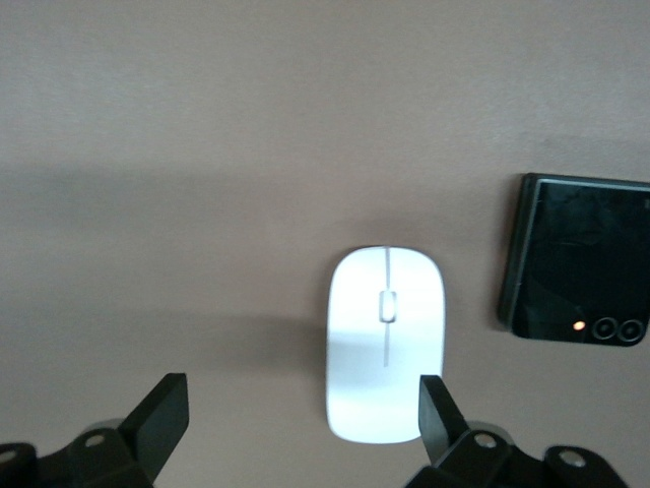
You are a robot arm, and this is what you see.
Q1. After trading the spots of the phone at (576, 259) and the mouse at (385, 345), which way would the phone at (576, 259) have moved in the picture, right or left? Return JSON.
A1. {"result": "left"}

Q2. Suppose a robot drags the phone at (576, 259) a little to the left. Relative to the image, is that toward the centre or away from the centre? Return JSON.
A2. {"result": "toward the centre"}

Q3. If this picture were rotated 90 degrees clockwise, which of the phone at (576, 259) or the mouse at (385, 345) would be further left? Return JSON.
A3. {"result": "the mouse"}

